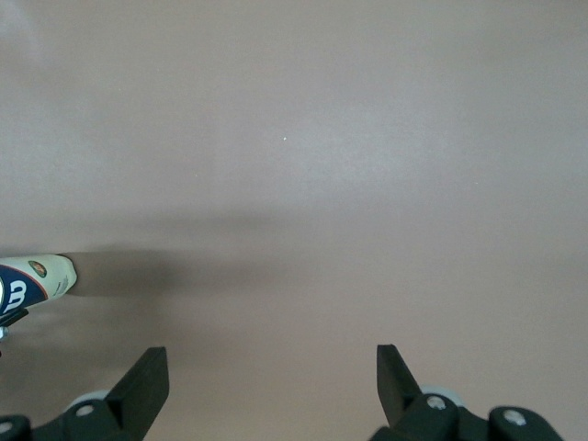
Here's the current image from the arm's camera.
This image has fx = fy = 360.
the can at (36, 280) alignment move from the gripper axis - 12.9 inches to the left, 2.0 inches down
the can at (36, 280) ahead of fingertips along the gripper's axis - 11.7 inches
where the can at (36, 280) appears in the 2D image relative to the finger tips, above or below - above
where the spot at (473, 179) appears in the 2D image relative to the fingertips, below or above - above
